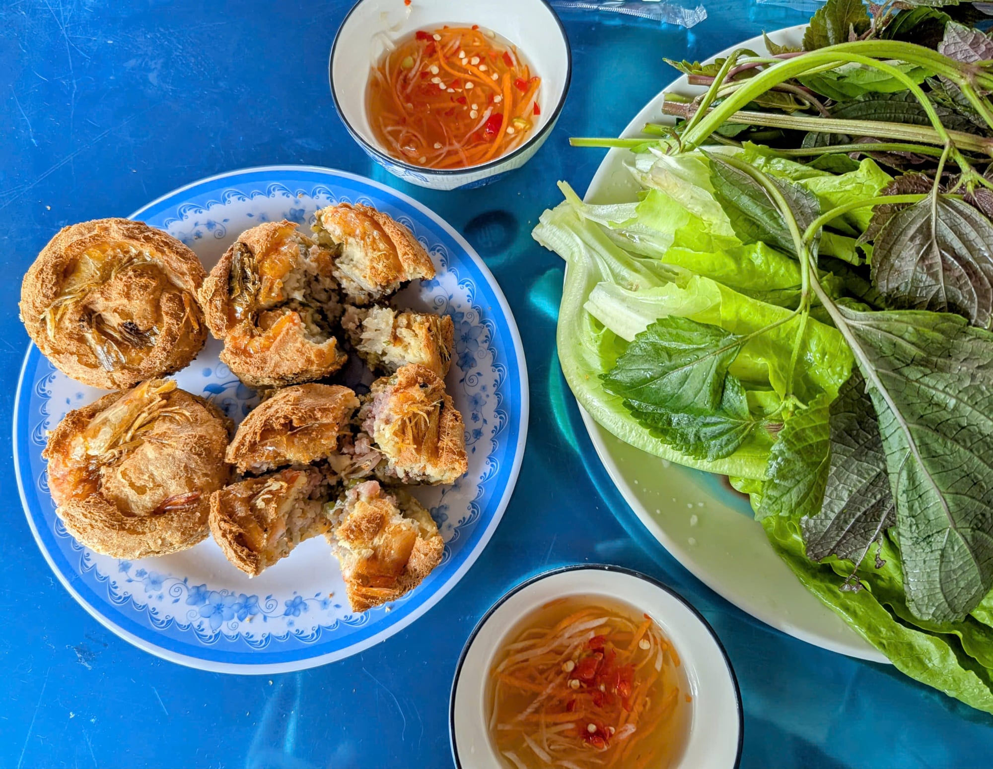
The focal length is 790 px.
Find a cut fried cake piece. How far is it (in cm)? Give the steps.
Location: (382, 544)
Opposite edges: (377, 481), (387, 601)
Span in the image = sqrt((387 - 377)^2 + (601 - 481)^2) = 120 px
True span: about 4.9 cm
Distance = focal length * true span / span in the image = 790 * 4.9 / 120 = 32.3 cm
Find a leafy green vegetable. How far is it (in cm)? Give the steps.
Location: (604, 344)
Opposite edges: (548, 210), (691, 466)
Span in the image = sqrt((691 - 548)^2 + (466 - 210)^2) = 293 px
True span: about 12.7 cm
Distance = focal length * true span / span in the image = 790 * 12.7 / 293 = 34.2 cm
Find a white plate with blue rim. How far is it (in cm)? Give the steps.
Location: (311, 574)
Opposite edges: (144, 646), (454, 233)
Span in the image = sqrt((454 - 144)^2 + (646 - 233)^2) = 516 px
True span: about 22.6 cm
Distance = focal length * true span / span in the image = 790 * 22.6 / 516 = 34.6 cm
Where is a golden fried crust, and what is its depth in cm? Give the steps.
Location: (114, 302)
Opposite edges: (21, 288), (201, 316)
Span in the image = sqrt((201 - 21)^2 + (316 - 288)^2) = 182 px
True span: about 7.8 cm
Distance = focal length * true span / span in the image = 790 * 7.8 / 182 = 33.9 cm
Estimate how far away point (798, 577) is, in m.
0.332
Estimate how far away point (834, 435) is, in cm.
27.4
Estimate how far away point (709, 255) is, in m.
0.305
